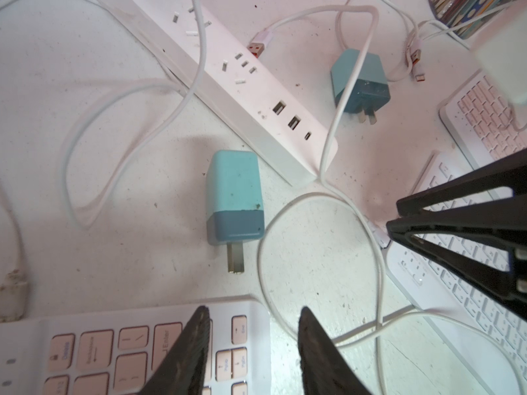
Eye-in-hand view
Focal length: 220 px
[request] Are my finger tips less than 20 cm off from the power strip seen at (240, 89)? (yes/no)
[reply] yes
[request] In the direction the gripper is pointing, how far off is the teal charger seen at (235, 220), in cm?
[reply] 3.1 cm
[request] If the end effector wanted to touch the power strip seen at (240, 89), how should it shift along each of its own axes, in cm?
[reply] 0.7 cm to the left, 8.0 cm up, 9.7 cm forward
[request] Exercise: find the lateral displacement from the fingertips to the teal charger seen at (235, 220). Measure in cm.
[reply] 0.8 cm to the left
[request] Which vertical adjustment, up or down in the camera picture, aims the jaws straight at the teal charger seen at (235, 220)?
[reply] up
